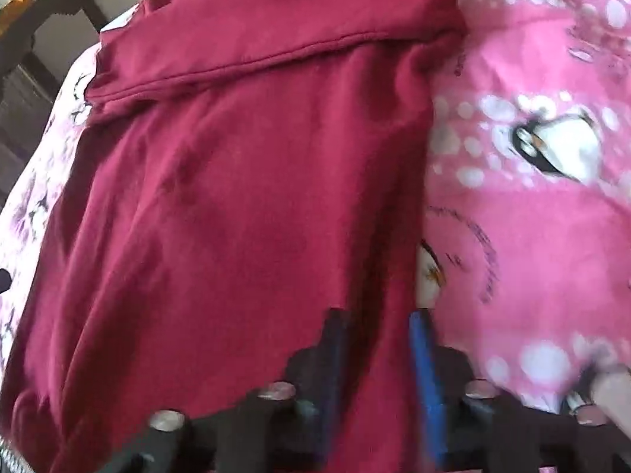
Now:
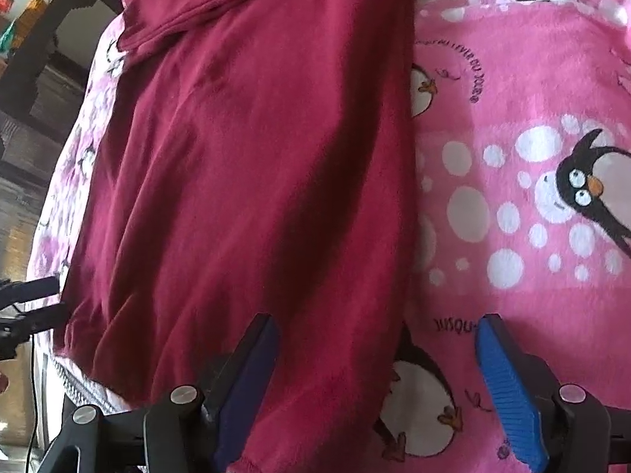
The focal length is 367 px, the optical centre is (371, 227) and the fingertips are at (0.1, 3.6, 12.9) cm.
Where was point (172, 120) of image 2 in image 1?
[133, 222]
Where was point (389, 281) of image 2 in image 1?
out of view
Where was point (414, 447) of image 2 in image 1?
out of view
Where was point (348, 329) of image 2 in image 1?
out of view
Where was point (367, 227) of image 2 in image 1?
[364, 437]
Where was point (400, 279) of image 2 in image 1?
out of view
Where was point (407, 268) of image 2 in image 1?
out of view
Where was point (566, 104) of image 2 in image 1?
[578, 320]
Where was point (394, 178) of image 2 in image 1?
[395, 388]
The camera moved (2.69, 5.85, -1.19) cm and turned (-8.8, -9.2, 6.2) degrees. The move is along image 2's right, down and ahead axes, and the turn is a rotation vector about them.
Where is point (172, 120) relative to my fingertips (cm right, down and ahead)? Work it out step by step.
Match in image 1: (133, 222)
Lens distortion: too large to triangulate
Depth ≈ 23.5 cm
Right of the camera ≈ -14.7 cm
Down from the camera ≈ -8.0 cm
Offset = (right, down, depth) − fingertips = (-14.7, -8.0, 23.5) − (0.1, 3.6, 12.9) = (-14.8, -11.6, 10.6) cm
Between the fingers? no
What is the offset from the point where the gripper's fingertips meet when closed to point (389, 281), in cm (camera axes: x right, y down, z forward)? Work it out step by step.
Match in image 1: out of view, so can't triangulate
Depth ≈ 12.8 cm
Right of the camera = (x − centre x) × depth ÷ focal length = (389 − 371) × 12.8 ÷ 367 = 0.6 cm
Down from the camera = (y − centre y) × depth ÷ focal length = (281 − 227) × 12.8 ÷ 367 = 1.9 cm
Offset = (right, down, depth) − fingertips = (0.6, 1.9, 12.8) − (0.1, 3.6, 12.9) = (0.5, -1.7, -0.1) cm
Between the fingers? maybe
